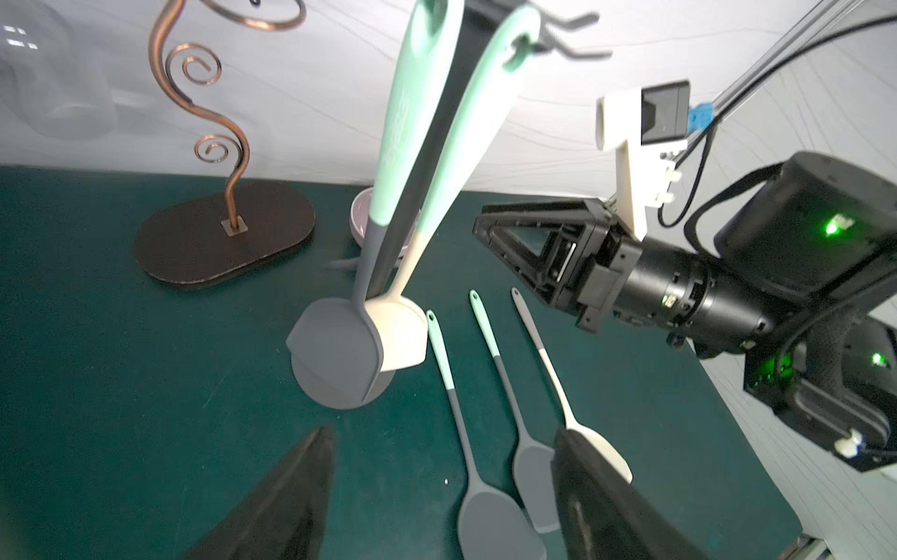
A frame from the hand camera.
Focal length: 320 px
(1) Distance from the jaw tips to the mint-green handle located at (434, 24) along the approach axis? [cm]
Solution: 6.6 cm
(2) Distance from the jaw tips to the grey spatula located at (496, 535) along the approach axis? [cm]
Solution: 13.2 cm
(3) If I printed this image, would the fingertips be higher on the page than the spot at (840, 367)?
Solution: no
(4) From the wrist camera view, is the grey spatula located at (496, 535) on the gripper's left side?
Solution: no
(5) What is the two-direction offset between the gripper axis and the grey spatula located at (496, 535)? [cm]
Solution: 6.2 cm right; 33.2 cm down
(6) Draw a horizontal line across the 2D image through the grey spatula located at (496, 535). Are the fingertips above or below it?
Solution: above
